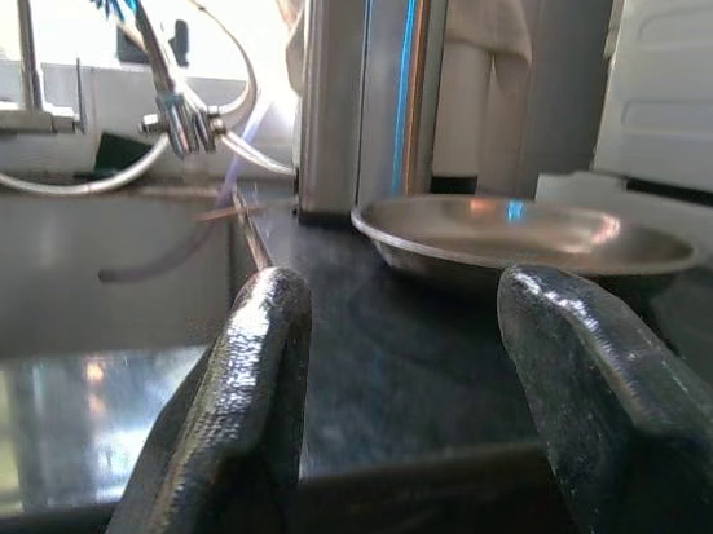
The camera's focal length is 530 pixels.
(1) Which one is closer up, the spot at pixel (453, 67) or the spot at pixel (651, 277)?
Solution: spot at pixel (651, 277)
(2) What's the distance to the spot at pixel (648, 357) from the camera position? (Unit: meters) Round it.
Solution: 0.06
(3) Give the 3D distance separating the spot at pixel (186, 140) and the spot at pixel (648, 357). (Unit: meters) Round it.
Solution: 0.45
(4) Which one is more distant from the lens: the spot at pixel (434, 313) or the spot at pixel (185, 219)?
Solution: spot at pixel (185, 219)
